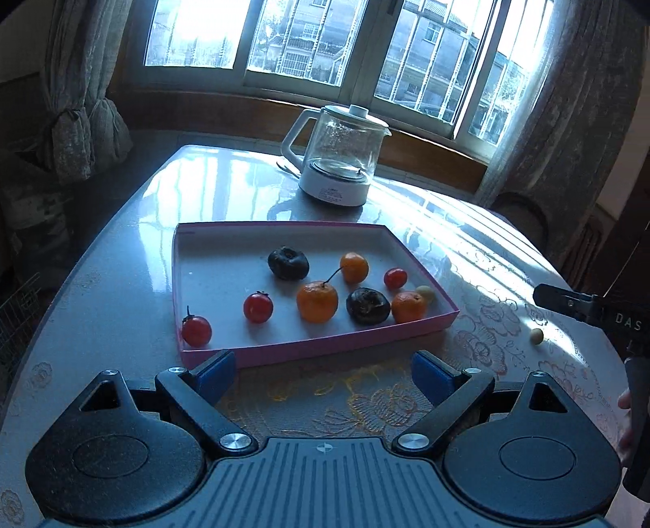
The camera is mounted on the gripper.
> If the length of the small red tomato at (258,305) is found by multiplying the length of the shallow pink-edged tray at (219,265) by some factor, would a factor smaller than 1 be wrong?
no
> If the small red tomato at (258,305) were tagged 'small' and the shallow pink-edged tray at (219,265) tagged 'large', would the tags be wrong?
no
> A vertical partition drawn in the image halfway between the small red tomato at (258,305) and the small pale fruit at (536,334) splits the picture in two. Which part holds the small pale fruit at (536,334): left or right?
right
